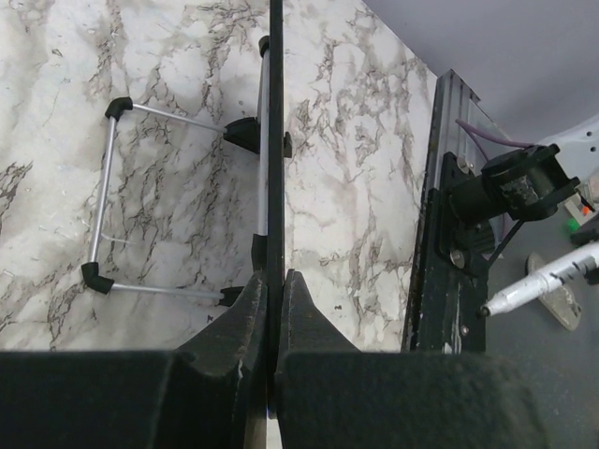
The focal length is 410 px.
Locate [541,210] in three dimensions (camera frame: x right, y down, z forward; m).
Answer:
(0.288, -0.017, 0.480)

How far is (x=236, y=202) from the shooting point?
372 millimetres

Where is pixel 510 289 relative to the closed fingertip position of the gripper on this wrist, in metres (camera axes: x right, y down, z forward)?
(0.090, 0.005, 0.009)

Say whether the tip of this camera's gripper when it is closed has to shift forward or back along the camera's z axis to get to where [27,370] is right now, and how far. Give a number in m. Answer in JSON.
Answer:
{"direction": "back", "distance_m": 0.116}

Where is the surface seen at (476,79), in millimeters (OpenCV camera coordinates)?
(332, -272, 757)

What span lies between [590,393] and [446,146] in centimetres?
46.7

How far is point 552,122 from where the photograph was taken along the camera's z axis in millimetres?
785

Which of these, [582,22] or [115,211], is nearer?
[115,211]

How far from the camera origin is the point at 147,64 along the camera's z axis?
36.7cm

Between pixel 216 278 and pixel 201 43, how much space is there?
247 millimetres

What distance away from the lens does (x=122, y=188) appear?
0.312 metres

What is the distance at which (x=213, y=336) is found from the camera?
86mm

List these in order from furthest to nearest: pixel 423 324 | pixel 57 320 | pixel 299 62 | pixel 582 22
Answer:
pixel 582 22 → pixel 299 62 → pixel 423 324 → pixel 57 320

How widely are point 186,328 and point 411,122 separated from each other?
46.8 centimetres

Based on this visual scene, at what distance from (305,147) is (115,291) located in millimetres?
257

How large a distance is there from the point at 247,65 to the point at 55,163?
9.26 inches

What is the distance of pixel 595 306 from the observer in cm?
79.1

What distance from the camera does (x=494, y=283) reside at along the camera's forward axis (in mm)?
589

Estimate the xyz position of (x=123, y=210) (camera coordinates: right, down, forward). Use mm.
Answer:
(-134, -10, 306)

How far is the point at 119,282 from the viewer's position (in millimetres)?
287

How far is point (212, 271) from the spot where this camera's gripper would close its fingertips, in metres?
0.196

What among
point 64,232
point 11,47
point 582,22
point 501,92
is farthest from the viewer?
point 501,92

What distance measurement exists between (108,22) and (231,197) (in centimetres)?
18.9

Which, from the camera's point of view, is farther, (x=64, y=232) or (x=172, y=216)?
(x=172, y=216)

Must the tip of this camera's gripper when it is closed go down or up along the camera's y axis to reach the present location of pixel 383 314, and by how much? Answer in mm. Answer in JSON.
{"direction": "down", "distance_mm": 77}

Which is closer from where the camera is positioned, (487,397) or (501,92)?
(487,397)

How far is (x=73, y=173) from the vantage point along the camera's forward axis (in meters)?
0.294
